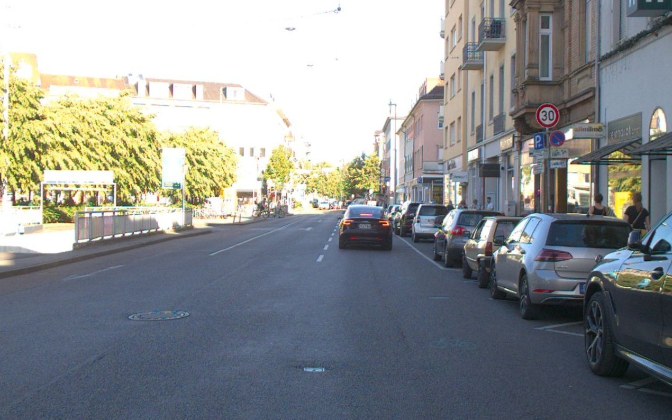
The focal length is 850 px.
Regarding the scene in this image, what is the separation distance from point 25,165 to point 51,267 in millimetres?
26386

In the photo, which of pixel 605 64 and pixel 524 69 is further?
pixel 524 69

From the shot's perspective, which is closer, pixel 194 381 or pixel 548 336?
pixel 194 381

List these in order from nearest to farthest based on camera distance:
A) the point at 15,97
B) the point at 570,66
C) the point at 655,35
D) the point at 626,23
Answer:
the point at 655,35 < the point at 626,23 < the point at 570,66 < the point at 15,97

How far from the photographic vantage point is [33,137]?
1741 inches

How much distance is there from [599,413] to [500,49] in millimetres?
35190

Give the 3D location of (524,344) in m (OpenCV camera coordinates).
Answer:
(2.07, 1.40, 9.38)

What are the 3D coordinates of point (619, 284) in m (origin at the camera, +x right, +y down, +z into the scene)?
(2.47, 0.63, 7.46)

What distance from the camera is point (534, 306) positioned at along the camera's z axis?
38.6 ft

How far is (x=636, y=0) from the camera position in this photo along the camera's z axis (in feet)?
58.1

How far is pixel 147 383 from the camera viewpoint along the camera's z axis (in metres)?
6.99

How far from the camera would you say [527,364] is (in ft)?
27.0

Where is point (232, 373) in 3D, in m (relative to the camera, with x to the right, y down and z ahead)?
(-0.90, 1.36, 7.49)

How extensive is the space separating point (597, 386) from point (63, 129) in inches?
1762

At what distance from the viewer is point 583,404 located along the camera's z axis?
6638 millimetres

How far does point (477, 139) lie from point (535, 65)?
1946cm

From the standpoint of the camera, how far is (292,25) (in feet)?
112

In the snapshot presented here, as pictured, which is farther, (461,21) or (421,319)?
(461,21)

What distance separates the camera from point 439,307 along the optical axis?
1254 cm

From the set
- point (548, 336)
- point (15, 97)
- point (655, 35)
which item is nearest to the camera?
point (548, 336)

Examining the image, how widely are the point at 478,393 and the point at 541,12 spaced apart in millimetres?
23670

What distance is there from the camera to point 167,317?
36.2 feet

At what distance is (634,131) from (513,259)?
9.47 m
